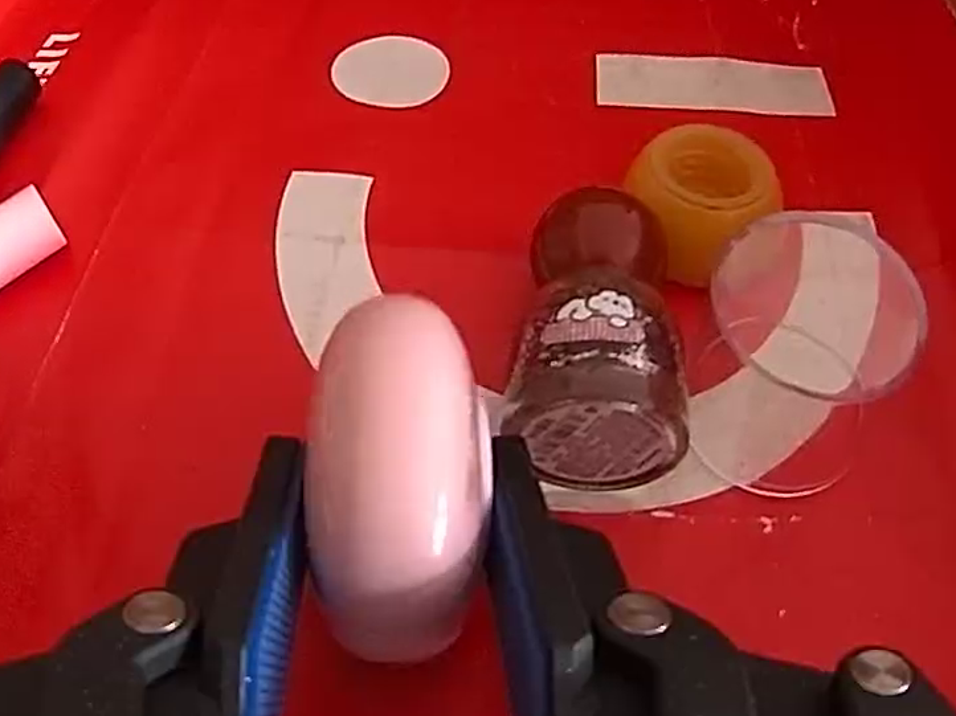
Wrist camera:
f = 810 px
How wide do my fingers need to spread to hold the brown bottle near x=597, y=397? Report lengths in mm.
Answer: 25 mm
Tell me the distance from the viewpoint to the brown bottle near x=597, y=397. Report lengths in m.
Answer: 0.117 m
